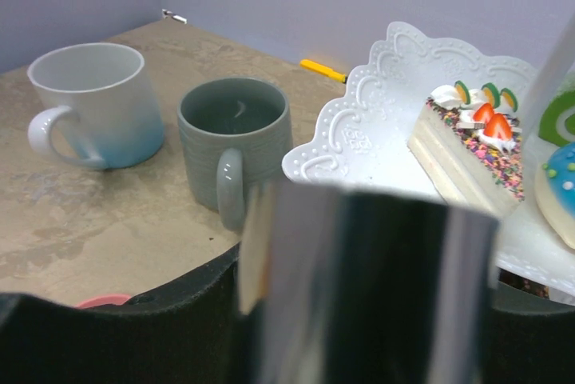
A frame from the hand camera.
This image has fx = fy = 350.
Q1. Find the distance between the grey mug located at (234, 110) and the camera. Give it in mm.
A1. about 331 millimetres

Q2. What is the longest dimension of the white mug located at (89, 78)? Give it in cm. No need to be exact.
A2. about 12 centimetres

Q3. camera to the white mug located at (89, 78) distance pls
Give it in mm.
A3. about 332 millimetres

